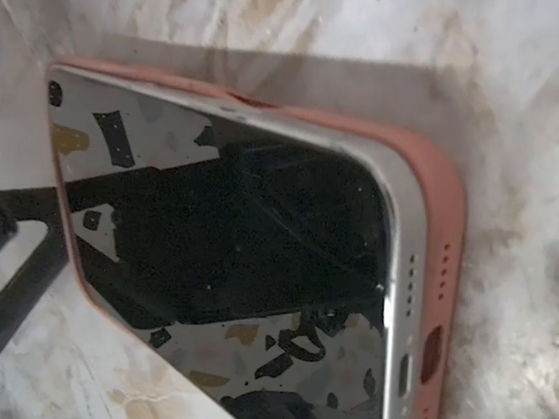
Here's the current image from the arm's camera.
1. Which one is more distant from the lens: the surface at (244, 323) or the pink phone case at (437, 236)?
the surface at (244, 323)
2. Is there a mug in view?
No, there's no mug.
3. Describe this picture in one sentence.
A smartphone in a pink case lies on a pale marble-patterned surface, its glossy dark screen reflecting a speckled pattern, with part of a black object at the left edge.
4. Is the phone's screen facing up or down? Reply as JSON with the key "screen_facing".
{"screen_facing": "up"}
5. How far is the surface at (226, 323) from where the picture was taken?
about 5.3 in
6. which one is more distant the surface at (326, 113) or the surface at (399, 166)
the surface at (326, 113)
